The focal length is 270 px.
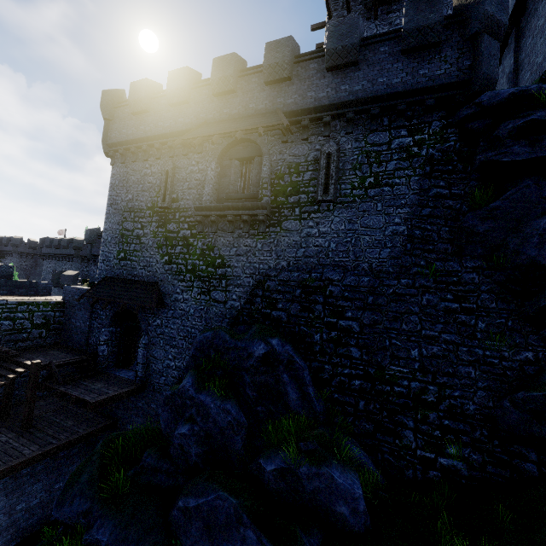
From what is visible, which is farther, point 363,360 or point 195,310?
point 195,310

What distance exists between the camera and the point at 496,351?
861cm

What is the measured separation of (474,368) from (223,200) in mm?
12846

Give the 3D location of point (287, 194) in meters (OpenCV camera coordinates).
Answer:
(0.70, -3.65, 12.76)

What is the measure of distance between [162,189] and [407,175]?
41.6ft

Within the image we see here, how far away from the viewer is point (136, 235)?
53.7 ft

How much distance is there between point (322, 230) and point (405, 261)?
3.59 metres

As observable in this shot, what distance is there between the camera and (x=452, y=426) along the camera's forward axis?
8586 mm

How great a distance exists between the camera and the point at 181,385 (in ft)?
31.9

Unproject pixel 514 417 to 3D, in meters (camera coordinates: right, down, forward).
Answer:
(6.89, 4.14, 7.81)

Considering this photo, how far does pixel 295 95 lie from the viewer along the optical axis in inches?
499

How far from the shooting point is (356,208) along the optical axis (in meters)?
11.5

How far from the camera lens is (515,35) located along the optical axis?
1230 cm

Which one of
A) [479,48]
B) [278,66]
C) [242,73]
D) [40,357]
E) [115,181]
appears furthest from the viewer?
[115,181]

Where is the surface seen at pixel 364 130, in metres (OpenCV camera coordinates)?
(3.92, -6.07, 11.66)

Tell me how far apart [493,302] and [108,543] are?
13629 millimetres

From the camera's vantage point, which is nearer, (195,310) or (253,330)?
(253,330)

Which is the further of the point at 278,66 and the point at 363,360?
the point at 278,66

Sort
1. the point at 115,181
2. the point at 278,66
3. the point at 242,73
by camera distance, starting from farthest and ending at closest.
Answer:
the point at 115,181, the point at 242,73, the point at 278,66

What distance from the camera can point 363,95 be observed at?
1142 cm

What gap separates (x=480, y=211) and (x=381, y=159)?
4.13 meters

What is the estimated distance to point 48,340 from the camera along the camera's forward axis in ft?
56.7

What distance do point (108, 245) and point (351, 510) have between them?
1783cm
